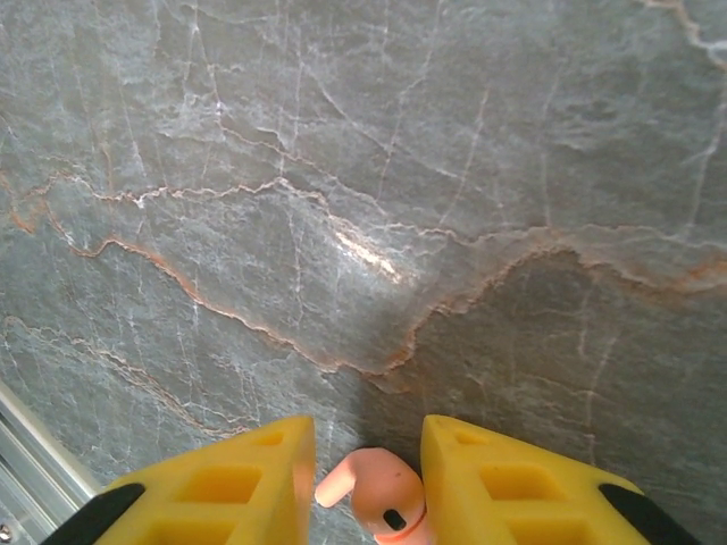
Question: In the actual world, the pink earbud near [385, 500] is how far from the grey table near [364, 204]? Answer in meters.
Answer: 0.059 meters.

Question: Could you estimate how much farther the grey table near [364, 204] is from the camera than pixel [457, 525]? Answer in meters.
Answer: 0.023 meters.

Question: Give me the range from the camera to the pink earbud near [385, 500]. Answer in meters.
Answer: 0.088 meters.

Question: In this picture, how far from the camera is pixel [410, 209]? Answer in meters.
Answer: 0.082 meters.

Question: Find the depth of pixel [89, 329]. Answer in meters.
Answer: 0.148 meters.

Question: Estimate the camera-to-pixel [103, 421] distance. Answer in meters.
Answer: 0.158 meters.

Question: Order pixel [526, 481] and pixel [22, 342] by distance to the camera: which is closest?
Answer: Pixel [526, 481].

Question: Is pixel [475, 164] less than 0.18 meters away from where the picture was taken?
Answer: Yep.

